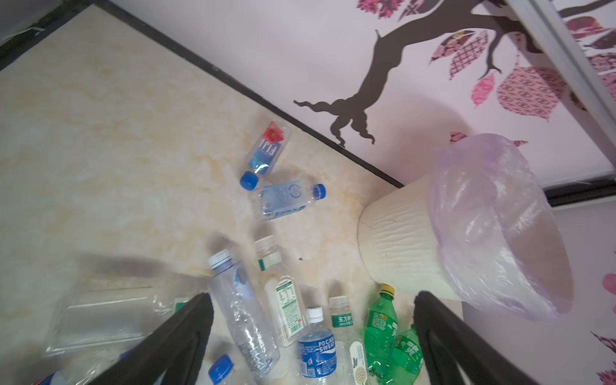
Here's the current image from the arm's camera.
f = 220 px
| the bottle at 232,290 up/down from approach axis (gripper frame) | 19.4 centimetres down. |
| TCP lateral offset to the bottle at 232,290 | 11.7 centimetres to the left. |
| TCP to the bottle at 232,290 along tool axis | 16.2 centimetres. |
